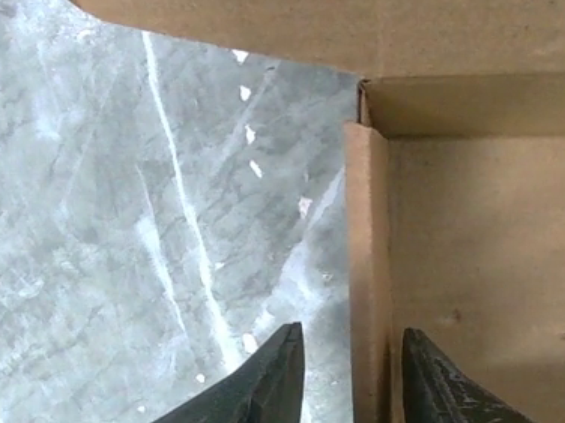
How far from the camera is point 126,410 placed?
0.187 m

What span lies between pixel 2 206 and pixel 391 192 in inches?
4.28

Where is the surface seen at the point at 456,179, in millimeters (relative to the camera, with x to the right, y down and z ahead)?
(44, -8, 147)

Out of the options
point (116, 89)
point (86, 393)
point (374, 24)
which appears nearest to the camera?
point (374, 24)

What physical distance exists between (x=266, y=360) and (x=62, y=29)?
0.101 meters

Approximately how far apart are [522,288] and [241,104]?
8.8 centimetres

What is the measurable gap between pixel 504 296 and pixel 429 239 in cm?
2.6

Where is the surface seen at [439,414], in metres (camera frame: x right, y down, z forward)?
(0.025, 0.032, 0.089)

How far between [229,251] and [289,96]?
0.046 metres

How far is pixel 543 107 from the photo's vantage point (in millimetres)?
114

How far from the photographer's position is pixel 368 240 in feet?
0.352

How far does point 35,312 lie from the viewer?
0.599ft

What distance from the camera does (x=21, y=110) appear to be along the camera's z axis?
0.167 meters

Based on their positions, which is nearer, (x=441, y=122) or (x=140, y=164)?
(x=441, y=122)

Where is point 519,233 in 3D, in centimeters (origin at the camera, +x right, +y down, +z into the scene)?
(6.2, 0.5, 14.7)

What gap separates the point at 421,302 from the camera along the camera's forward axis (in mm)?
155

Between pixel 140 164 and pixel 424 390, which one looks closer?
pixel 424 390

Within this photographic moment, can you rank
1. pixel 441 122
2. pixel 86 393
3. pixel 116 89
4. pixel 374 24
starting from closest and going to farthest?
1. pixel 374 24
2. pixel 441 122
3. pixel 116 89
4. pixel 86 393

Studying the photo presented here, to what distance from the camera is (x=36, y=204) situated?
174 mm

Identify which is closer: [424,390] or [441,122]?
[424,390]

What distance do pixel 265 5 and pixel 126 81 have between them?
77 millimetres

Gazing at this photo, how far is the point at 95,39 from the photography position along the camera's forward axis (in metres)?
0.159

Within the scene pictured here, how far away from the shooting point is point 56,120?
166 millimetres
